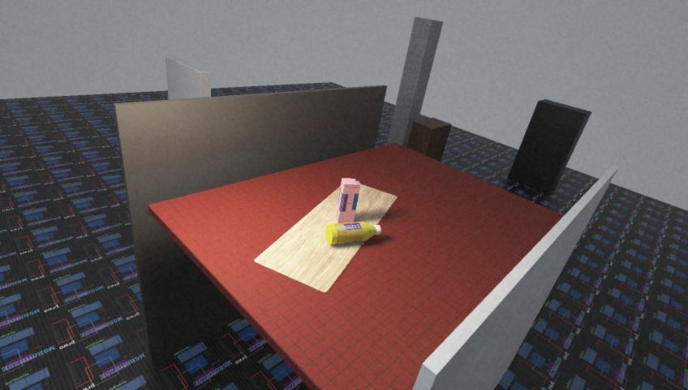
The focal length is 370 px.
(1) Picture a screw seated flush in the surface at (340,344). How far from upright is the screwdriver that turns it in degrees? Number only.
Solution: 0
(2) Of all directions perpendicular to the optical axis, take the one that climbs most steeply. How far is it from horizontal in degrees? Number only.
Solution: 62
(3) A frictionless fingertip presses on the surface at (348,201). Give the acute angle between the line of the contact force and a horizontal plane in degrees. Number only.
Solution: 0
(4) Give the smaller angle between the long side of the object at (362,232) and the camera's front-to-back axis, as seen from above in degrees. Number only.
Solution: 65
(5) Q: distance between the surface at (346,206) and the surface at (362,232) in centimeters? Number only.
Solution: 11.5
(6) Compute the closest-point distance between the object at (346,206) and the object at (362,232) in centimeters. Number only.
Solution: 5.5
